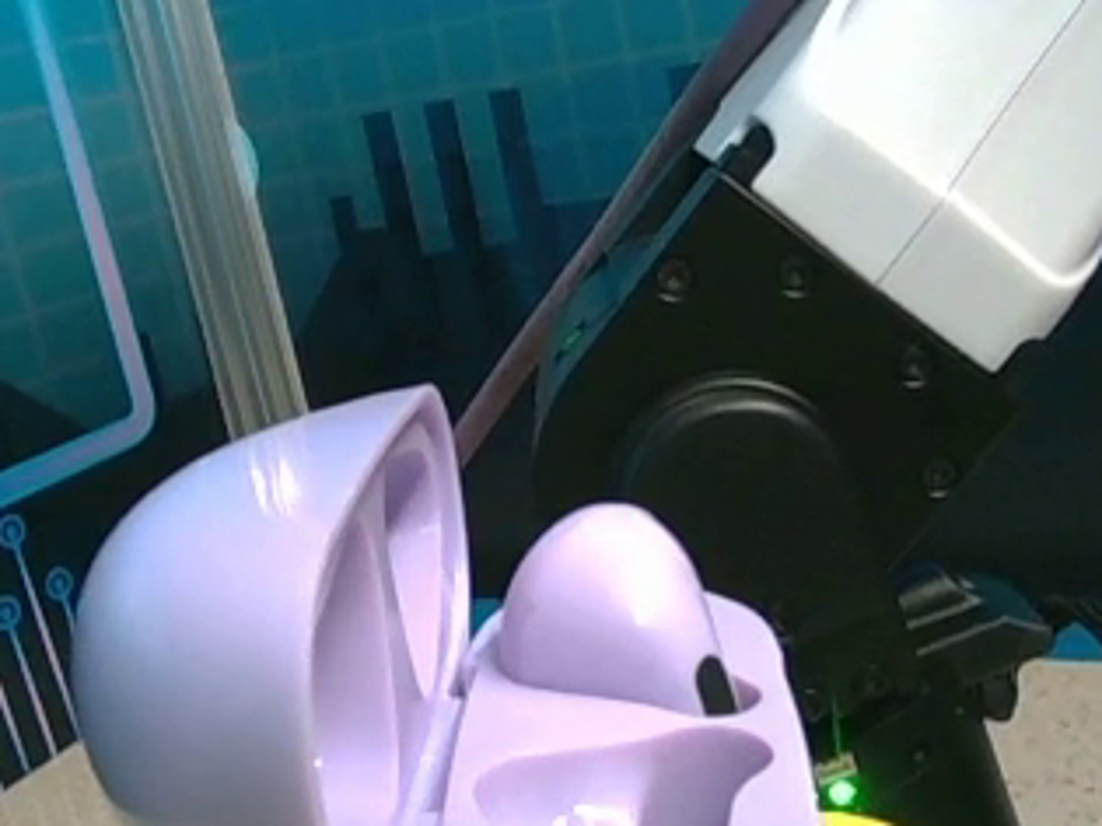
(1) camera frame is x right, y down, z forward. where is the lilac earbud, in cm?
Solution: (0.0, 1.3, 8.2)
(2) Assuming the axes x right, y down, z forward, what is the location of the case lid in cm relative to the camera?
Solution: (-1.5, 1.0, 6.0)
